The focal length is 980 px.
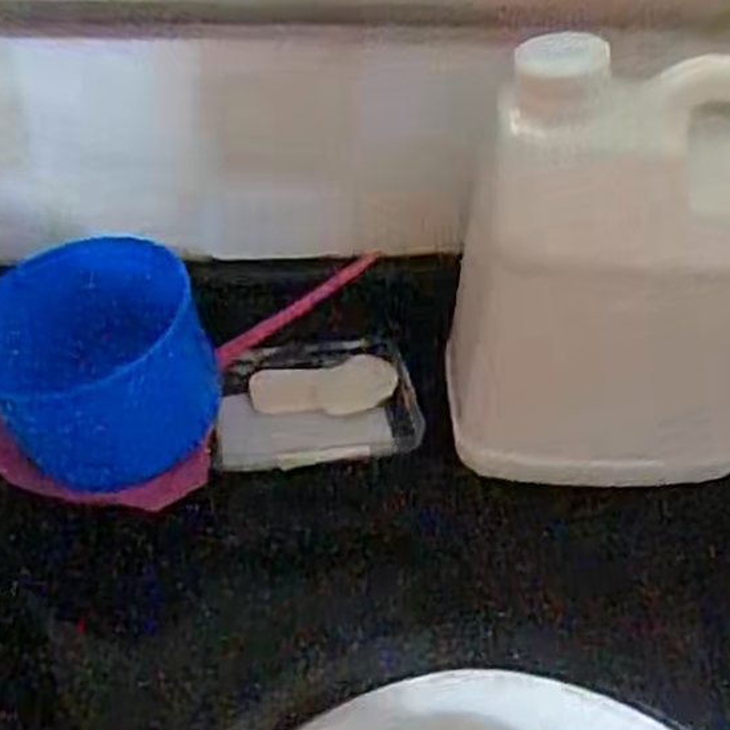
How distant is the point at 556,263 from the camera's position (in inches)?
16.71

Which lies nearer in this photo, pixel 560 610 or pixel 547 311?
pixel 547 311

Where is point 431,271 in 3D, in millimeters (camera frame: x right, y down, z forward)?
(37, -52, 546)

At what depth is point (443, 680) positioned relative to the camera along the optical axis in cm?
45.7

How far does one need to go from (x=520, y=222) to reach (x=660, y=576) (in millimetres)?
219

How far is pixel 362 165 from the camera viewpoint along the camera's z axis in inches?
20.07

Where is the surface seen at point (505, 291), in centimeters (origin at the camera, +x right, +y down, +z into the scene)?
(6.5, -3.3, 44.6)

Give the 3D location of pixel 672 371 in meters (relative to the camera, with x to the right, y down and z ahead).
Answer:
(0.142, 0.003, 0.446)

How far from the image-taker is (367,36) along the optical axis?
1.451ft

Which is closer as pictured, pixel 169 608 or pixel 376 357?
pixel 169 608

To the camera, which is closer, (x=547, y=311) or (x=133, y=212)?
(x=547, y=311)

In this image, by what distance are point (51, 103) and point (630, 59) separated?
0.270m

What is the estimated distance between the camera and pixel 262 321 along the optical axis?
1.694 ft

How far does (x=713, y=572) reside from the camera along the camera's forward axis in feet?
1.695

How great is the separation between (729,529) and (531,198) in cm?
22.5

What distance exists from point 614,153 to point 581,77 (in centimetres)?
3.7

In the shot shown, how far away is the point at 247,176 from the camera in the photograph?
0.514 meters

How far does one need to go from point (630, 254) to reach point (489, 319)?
0.078 meters

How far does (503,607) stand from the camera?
1.696ft

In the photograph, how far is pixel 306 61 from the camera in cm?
45.7

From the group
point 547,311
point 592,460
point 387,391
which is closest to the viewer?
point 547,311

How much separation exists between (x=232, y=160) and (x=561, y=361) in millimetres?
197

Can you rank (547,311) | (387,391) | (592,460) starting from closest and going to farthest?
(547,311), (592,460), (387,391)
